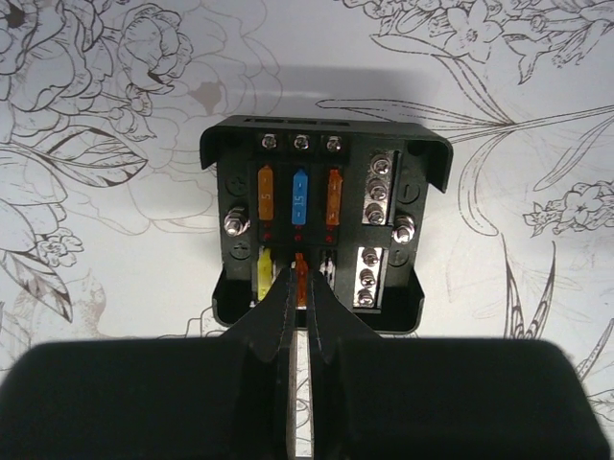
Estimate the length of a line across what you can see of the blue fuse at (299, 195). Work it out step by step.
True size ≈ 2.1 cm
Opposite edges: (298, 224), (300, 170)
Size in pixels = √((300 − 298)² + (224 − 170)²) = 54 px
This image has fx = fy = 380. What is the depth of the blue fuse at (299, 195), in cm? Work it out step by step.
Distance from the camera = focal length × true size ÷ size in pixels = 380 × 2.1 ÷ 54 = 14.8 cm
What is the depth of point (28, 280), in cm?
19.4
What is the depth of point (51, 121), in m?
0.16
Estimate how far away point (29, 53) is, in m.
0.15
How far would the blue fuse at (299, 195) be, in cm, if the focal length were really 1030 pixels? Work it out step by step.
Distance from the camera = focal length × true size ÷ size in pixels = 1030 × 2.1 ÷ 54 = 40.1 cm
